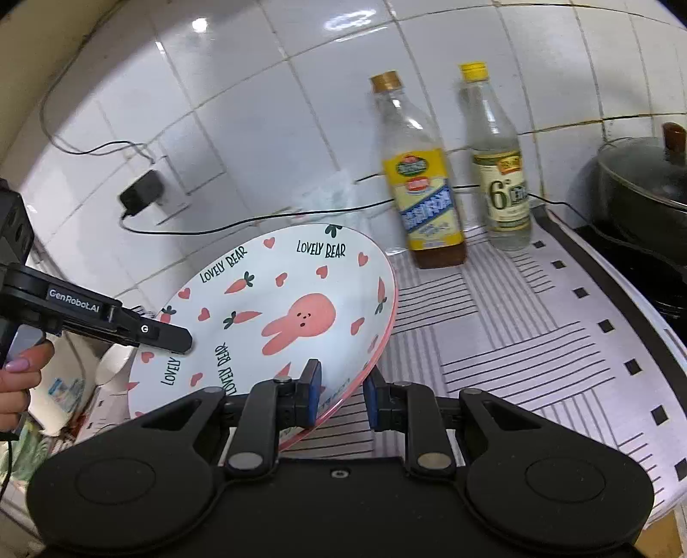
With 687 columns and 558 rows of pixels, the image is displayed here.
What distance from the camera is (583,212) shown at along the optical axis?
40.6cm

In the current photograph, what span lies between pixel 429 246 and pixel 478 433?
0.349 m

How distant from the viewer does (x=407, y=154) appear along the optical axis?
328mm

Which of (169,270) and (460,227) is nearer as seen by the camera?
(460,227)

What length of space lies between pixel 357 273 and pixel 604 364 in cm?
23.4

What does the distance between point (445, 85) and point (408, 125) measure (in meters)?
0.099

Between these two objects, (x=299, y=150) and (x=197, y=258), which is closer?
(x=299, y=150)

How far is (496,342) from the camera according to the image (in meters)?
0.281

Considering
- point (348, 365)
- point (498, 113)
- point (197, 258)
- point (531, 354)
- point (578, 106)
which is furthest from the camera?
point (197, 258)

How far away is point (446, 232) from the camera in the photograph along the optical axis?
1.228 ft

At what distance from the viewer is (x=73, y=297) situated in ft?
0.447

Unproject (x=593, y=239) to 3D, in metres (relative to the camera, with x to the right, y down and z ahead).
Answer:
(0.389, -0.092, 0.368)

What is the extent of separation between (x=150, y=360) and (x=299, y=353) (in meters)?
0.110

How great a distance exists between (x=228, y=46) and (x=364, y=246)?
0.359m

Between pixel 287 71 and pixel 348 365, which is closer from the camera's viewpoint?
pixel 348 365

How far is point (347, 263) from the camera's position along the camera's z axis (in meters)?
0.203

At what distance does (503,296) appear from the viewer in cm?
32.4

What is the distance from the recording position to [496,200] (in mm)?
343

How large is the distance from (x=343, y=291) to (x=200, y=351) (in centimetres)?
10.9

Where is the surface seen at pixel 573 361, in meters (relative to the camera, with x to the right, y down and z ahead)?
(0.208, 0.056, 0.224)

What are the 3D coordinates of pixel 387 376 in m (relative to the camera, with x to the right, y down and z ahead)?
(0.048, 0.076, 0.306)

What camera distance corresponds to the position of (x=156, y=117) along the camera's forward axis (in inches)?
14.04

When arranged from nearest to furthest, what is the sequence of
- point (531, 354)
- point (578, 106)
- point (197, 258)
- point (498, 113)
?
point (531, 354) → point (498, 113) → point (578, 106) → point (197, 258)
